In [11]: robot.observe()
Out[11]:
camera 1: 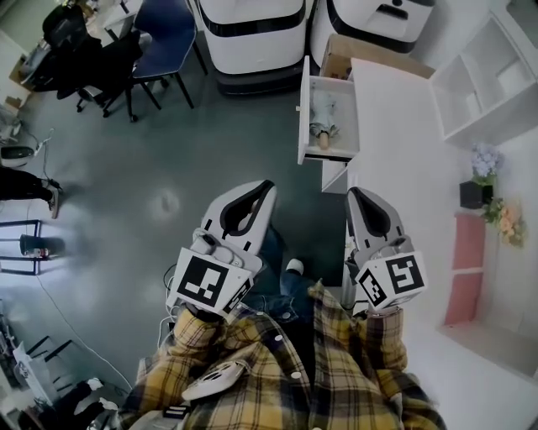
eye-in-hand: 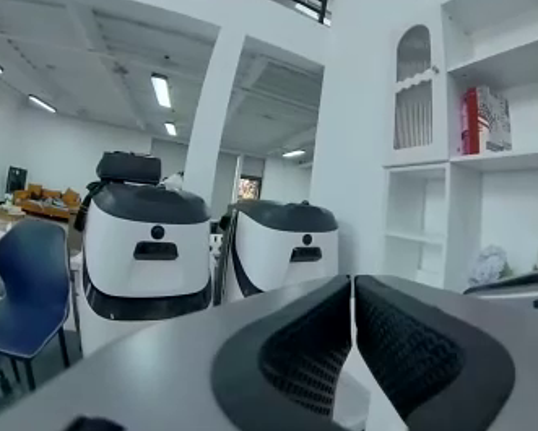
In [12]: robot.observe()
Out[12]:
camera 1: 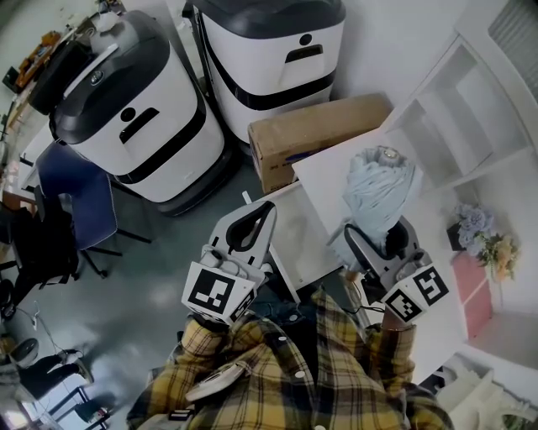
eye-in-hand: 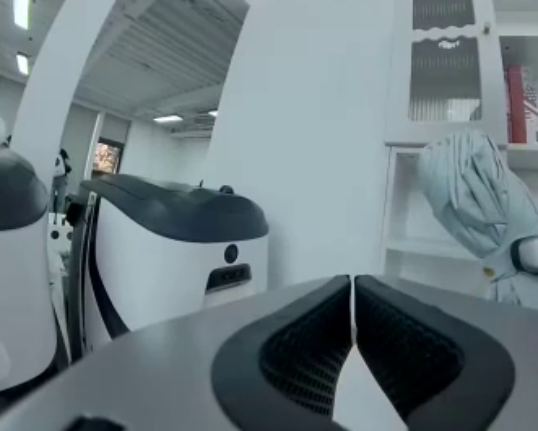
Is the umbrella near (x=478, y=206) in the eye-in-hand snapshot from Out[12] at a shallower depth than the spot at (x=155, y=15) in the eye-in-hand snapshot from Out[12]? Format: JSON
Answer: {"answer": true}
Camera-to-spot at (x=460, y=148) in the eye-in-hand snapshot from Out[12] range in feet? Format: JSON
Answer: {"answer_ft": 0.5}
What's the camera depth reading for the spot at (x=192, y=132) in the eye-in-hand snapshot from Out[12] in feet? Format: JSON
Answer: {"answer_ft": 18.6}
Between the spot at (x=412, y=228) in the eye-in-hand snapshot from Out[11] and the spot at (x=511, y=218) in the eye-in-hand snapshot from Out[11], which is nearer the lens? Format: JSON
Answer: {"answer": "spot at (x=511, y=218) in the eye-in-hand snapshot from Out[11]"}
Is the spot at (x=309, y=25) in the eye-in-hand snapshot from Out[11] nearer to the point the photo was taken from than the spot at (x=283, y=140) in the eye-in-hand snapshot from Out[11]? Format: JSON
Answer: {"answer": true}
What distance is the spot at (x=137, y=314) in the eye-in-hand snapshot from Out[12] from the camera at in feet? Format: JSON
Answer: {"answer_ft": 1.9}
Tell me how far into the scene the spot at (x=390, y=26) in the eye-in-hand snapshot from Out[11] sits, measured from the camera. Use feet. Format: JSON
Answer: {"answer_ft": 3.7}
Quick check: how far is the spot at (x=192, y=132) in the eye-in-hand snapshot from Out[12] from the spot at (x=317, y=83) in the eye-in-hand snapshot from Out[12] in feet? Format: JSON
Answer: {"answer_ft": 17.3}
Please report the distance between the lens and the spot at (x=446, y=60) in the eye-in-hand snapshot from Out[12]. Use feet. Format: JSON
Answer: {"answer_ft": 1.4}
